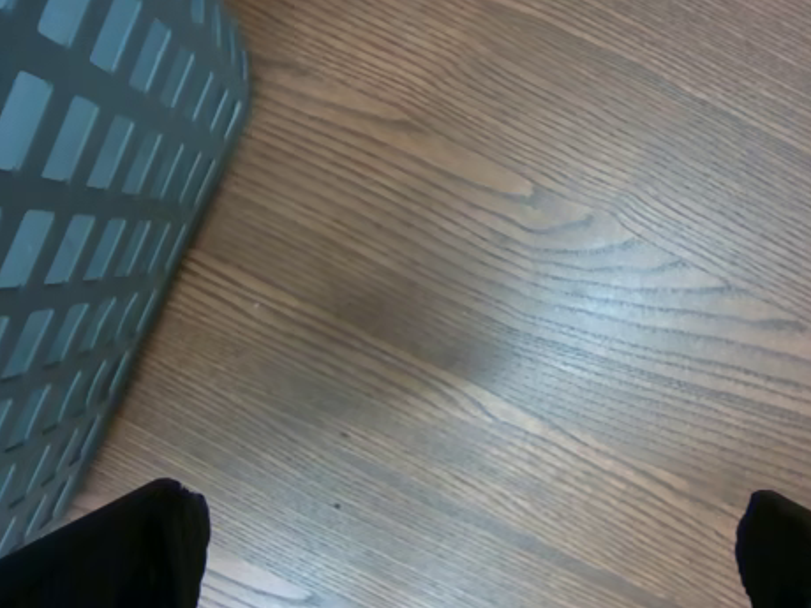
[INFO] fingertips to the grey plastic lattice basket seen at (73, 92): 0.115 m left; 0.057 m up; 0.106 m forward
